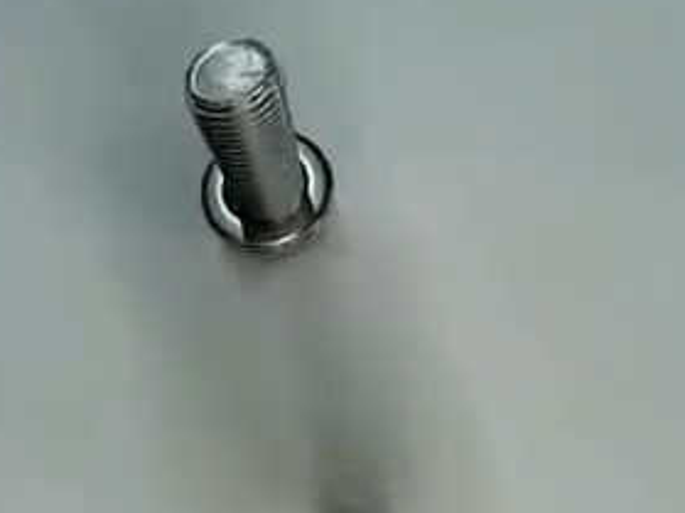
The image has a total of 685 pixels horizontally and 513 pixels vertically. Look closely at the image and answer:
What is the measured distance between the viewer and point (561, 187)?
0.521 feet

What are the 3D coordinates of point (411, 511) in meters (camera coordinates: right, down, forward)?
(0.019, 0.068, 0.127)

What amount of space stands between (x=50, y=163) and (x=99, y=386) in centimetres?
8.6

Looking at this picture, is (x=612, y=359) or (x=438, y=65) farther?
(x=438, y=65)

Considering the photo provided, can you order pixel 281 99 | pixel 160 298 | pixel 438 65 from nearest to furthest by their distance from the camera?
pixel 281 99
pixel 160 298
pixel 438 65

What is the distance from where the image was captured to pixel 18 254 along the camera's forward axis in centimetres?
15.6

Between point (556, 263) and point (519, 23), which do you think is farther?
point (519, 23)

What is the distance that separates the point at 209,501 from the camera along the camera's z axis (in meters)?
0.13

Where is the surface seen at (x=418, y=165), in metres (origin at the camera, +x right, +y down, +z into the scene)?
(0.024, -0.029, 0.162)

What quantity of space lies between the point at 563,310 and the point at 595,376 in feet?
0.07

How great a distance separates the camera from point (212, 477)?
0.429 feet

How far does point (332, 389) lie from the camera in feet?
0.46

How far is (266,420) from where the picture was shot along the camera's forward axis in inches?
5.36

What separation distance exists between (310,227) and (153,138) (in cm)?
7.1

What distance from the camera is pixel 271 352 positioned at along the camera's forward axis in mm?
143

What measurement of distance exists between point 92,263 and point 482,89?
0.469 ft

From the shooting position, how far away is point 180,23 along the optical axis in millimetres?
189

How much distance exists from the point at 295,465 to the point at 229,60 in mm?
102

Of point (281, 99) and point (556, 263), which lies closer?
point (281, 99)

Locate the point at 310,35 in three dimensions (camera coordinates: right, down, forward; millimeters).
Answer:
(-12, -83, 182)

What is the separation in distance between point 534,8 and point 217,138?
15.5 cm

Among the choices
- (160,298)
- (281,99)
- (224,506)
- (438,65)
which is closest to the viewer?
(281,99)

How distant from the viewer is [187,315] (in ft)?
0.48
